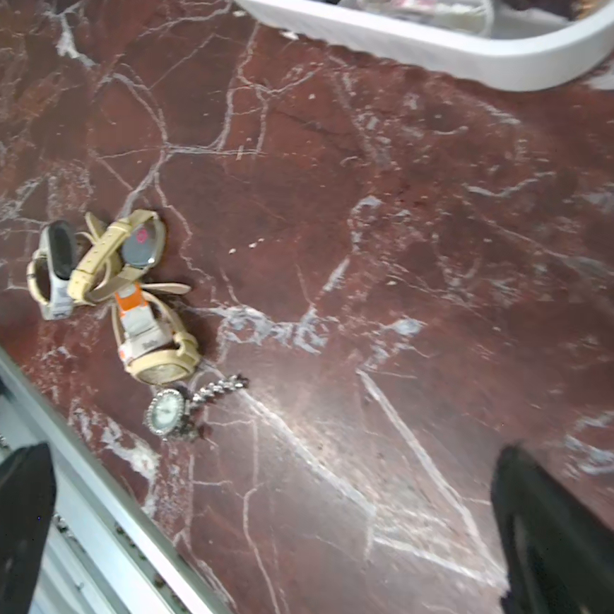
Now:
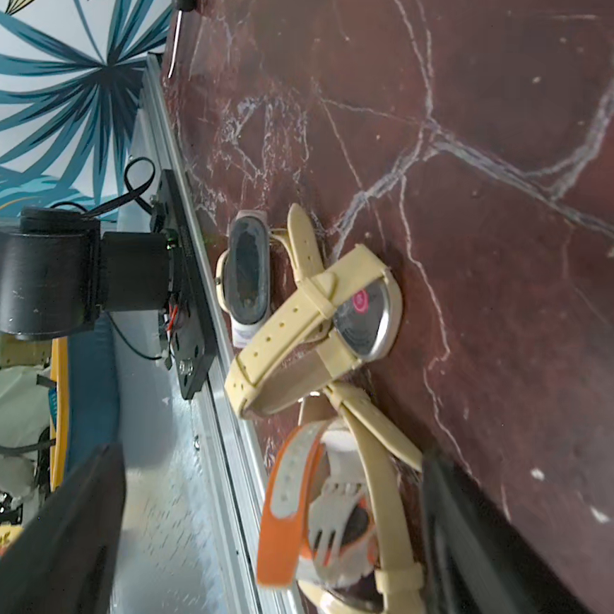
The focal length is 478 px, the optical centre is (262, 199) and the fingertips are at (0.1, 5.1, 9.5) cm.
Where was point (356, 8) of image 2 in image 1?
[117, 109]
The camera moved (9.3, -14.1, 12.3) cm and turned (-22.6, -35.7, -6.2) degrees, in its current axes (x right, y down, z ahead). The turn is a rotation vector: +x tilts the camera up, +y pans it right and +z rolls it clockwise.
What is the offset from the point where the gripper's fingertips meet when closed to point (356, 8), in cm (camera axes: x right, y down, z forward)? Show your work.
In image 1: (117, 109)
Lens distortion: small
Corrected for the turn = (117, 109) rotated by (22.6, 35.7, 6.2) degrees = (456, -126)
Disparity in y = -126 - 8 = -134 px
Pixels from centre = -126 - 199 = -325 px
Depth = (focal length · move down - pixels from centre · move ahead) / disparity = (478 · (-14.1) - (-325) · 12.3) / (-134) = (-6739.8 - (-3997.5)) / (-134) = -2742.3 / (-134) = 20.5 cm
Right of the camera ≈ 4.0 cm
Down from the camera ≈ -7.6 cm
From the fingertips = (right, down, depth) - fingertips = (4.0, -7.6, 20.5) - (0.1, 5.1, 9.5) = (3.9, -12.7, 11.0) cm
Between the fingers? no
